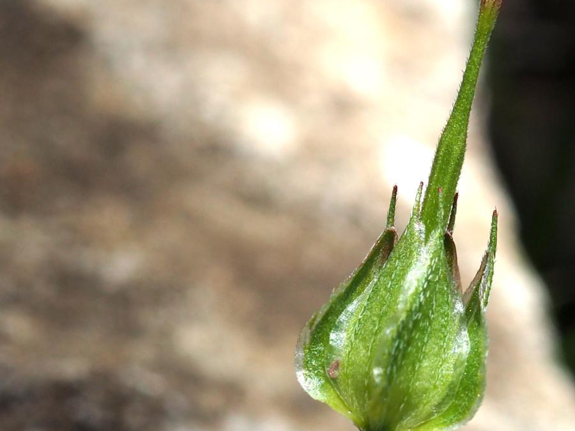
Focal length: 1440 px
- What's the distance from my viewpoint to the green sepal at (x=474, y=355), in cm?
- 6.4 cm
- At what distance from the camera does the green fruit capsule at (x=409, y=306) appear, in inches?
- 2.5 in
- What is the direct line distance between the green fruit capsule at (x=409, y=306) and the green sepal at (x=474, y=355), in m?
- 0.004 m
